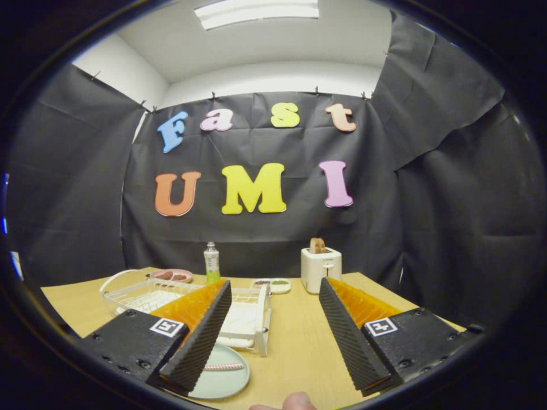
what's the real distance the point at [408, 196] to the point at [219, 140]
No need to be exact. Say it as you would aloud.

one hundred twenty-one centimetres

What's the depth to the point at [348, 185]? No need to be exact. Say it as you would aloud.

ninety-eight centimetres

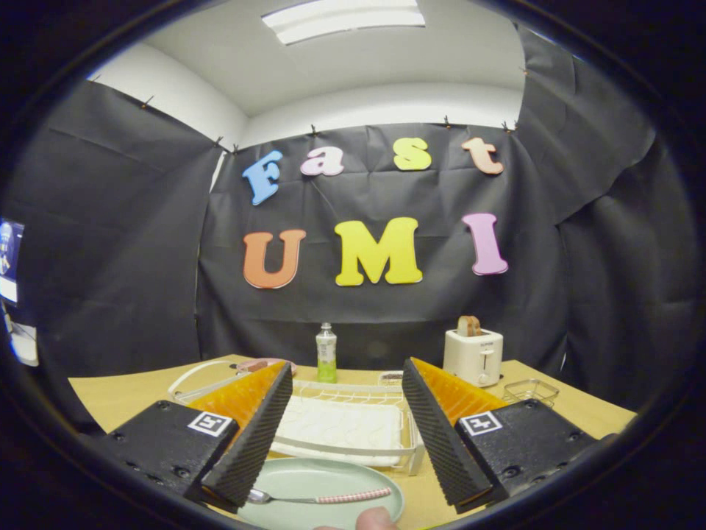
what's the real distance the point at [178, 331] to the point at [351, 430]
No need to be exact. Say it as you would aloud.

one hundred centimetres

What's the depth to the point at [363, 222]? No need to be exact. Say it as you would aloud.

one hundred three centimetres

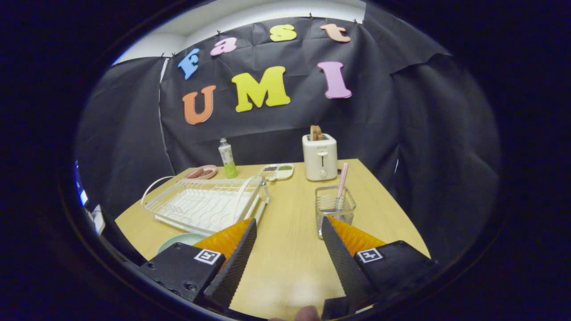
what's the real distance the point at [318, 178] to the point at [395, 92]
No need to be exact. Say it as you would aloud.

eighty-six centimetres

What's the depth to the point at [204, 98]? No need to be exact. Say it as you would aloud.

seventy-nine centimetres

